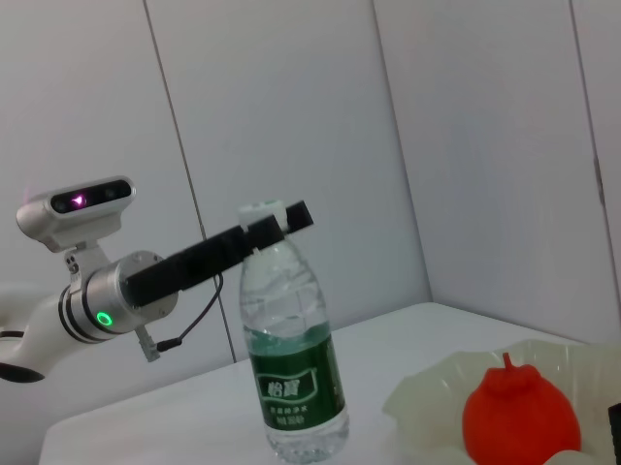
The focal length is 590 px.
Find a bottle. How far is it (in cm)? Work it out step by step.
Pixel: (281, 297)
Edges: (250, 360), (332, 343)
Span in pixels = √((332 - 250)² + (360 - 343)²) = 84 px
True span ≈ 6.0 cm
Distance from the camera = focal length · true span / span in pixels = 590 · 6.0 / 84 = 42.1 cm
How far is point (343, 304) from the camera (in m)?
0.938
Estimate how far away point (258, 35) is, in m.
0.853
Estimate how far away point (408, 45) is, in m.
0.837
